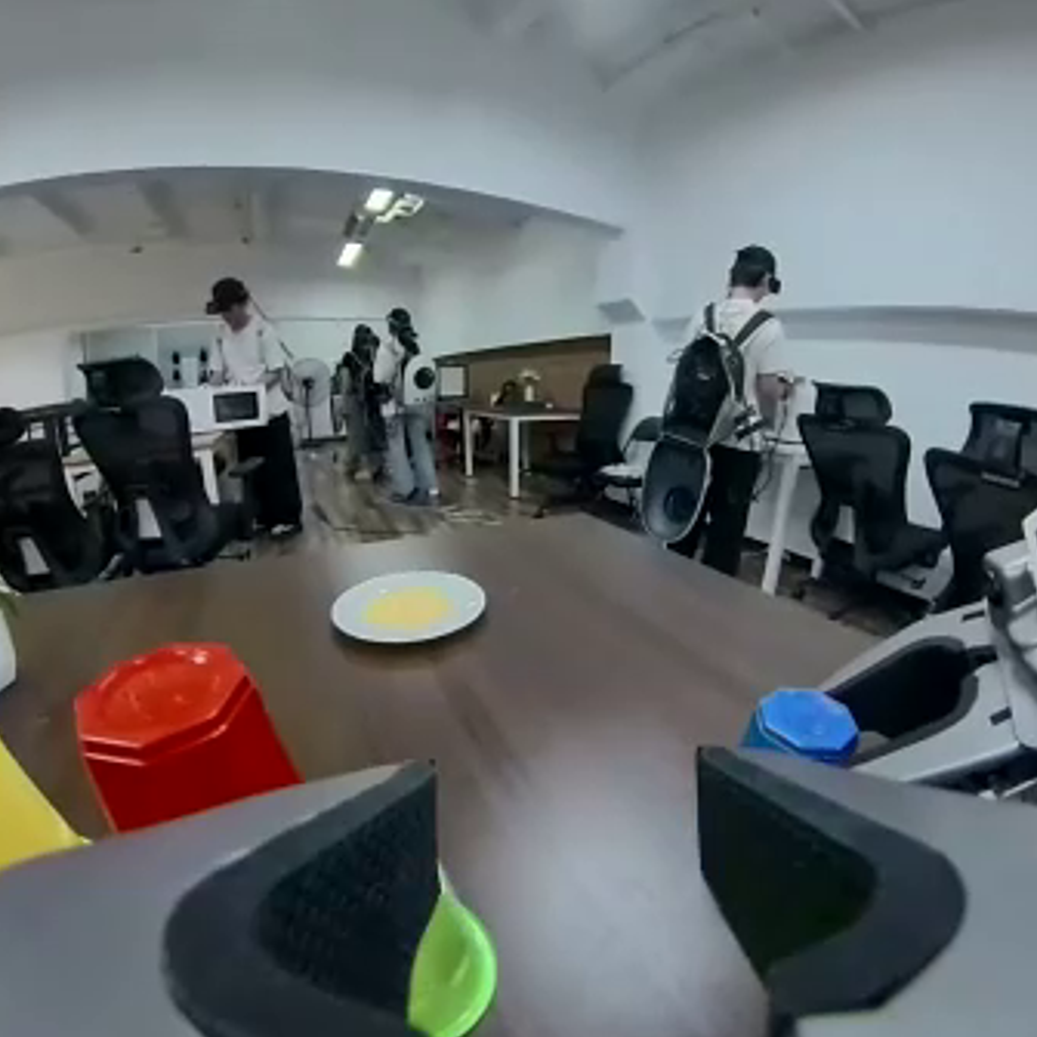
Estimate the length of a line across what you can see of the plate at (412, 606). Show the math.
True size ≈ 15.5 cm
Edges: (331, 609), (483, 609)
Apparent size = 483 - 331 = 152 px
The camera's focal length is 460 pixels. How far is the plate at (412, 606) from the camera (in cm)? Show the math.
Distance = focal length · true size / apparent size = 460 · 15.5 / 152 = 46.9 cm
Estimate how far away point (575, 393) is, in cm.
393.2
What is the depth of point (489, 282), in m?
4.52
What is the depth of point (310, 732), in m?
0.29
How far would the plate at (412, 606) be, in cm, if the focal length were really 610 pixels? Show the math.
Distance = focal length · true size / apparent size = 610 · 15.5 / 152 = 62.2 cm
